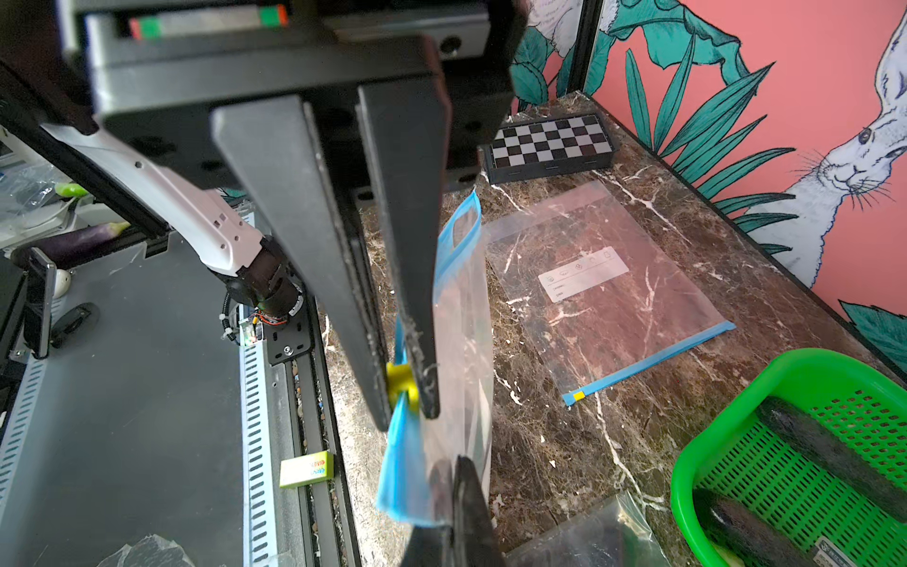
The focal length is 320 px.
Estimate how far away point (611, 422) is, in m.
0.415
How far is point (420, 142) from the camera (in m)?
0.072
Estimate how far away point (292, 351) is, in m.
0.501
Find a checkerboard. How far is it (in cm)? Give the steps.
Location: (574, 136)
Opposite edges: (491, 149), (604, 133)
Span in pixels = sqrt((604 - 491)**2 + (149 - 133)**2) = 114 px
Real span ~ 22.4 cm
Distance = focal length * real span / span in pixels = 320 * 22.4 / 114 = 62.9 cm
